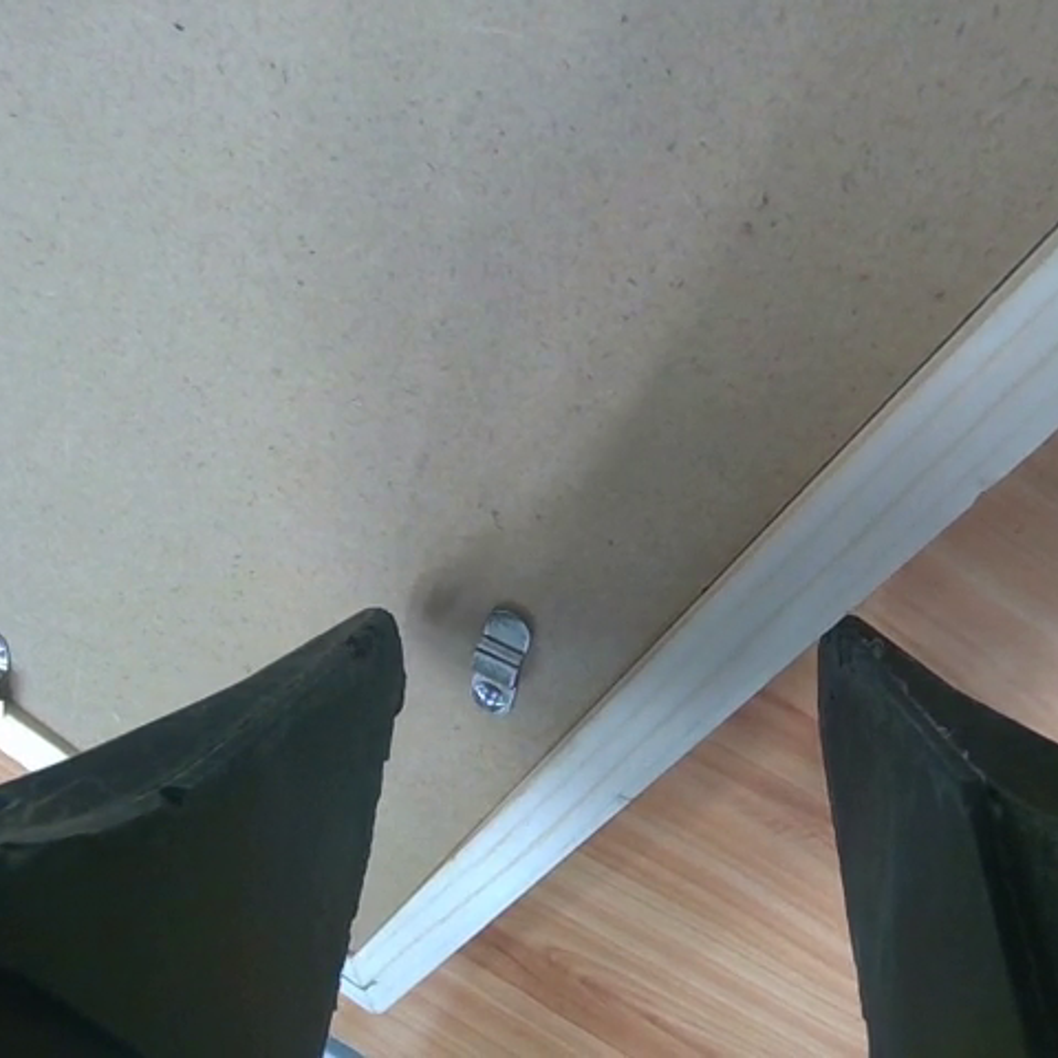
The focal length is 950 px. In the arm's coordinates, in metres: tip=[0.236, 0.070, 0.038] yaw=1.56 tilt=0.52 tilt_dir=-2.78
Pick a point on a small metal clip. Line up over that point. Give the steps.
Small metal clip: at (503, 644)
Spot straight below the gripper: (610, 610)
Offset right in the picture ≈ -0.019 m
Offset up in the picture ≈ -0.009 m
Picture right, in the arm's axes = (cos(yaw), sin(yaw)) = (cos(1.56), sin(1.56)) = (0.011, 1.000)
Picture up, in the arm's axes = (-sin(yaw), cos(yaw)) = (-1.000, 0.011)
Move = offset right * picture right + offset up * picture up = -0.019 * (0.011, 1.000) + (-0.009) * (-1.000, 0.011) = (0.009, -0.019) m
New position = tip + move = (0.236, 0.070) + (0.009, -0.019) = (0.245, 0.051) m
Length of the move = sqrt(0.009^2 + (-0.019)^2) = 0.021 m
Lined up already (within 0.02 m)? 0.021 >= 0.02, so no
